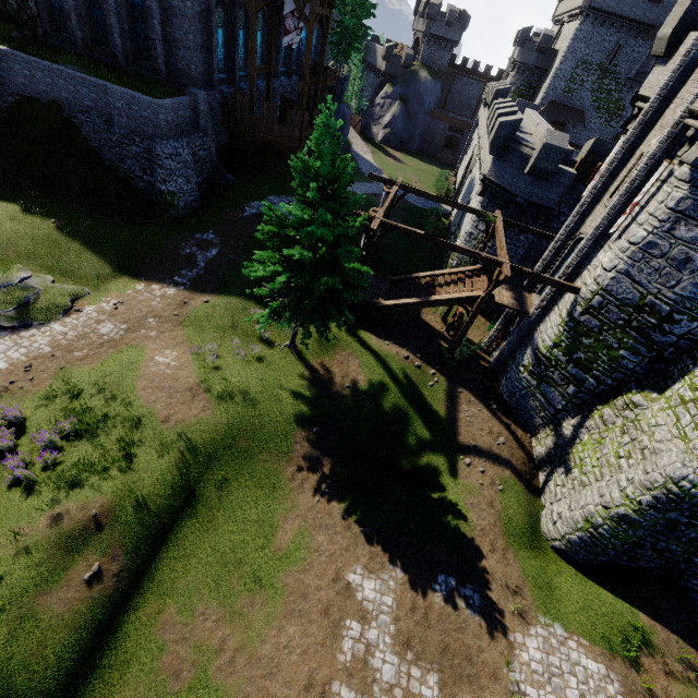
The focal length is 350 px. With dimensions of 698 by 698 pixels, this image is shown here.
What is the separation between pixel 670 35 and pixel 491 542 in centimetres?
2135

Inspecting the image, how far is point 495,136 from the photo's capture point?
70.6ft

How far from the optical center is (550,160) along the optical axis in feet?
64.5

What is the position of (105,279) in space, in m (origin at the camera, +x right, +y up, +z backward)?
(-14.01, 3.98, -20.06)

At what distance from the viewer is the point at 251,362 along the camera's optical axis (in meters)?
17.5

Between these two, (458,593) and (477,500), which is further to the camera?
(477,500)

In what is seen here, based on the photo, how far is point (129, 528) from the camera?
11219mm

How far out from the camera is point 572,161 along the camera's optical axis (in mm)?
23500

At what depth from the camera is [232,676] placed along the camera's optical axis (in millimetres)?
9984

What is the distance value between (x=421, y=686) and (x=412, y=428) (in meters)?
9.09

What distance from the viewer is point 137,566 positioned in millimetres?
10938

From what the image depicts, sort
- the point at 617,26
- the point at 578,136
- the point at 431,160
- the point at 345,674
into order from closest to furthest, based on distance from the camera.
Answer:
the point at 345,674 → the point at 617,26 → the point at 578,136 → the point at 431,160

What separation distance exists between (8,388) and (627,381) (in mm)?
25950

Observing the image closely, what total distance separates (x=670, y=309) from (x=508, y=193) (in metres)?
13.0

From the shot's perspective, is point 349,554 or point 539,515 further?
point 539,515

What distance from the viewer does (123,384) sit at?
49.3 ft

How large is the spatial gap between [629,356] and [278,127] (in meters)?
25.9

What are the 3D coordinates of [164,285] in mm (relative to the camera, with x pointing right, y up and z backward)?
(-10726, 3702, -20250)

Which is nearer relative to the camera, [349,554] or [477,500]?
[349,554]

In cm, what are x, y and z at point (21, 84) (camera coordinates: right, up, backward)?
(-2045, 1651, -2178)

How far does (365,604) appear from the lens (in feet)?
38.4

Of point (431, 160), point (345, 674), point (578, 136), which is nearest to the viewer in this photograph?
point (345, 674)

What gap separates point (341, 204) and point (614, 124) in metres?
51.7
